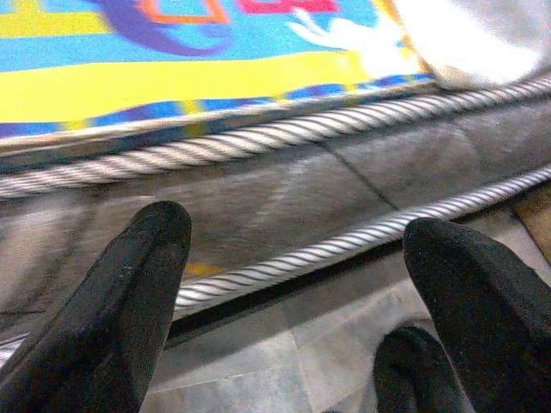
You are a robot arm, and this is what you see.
- the point at column 132, row 280 range from camera: 6.4 centimetres
- the point at column 463, row 360 camera distance: 7.4 centimetres
- the point at column 488, row 383 vs the point at column 219, row 65 farther: the point at column 219, row 65
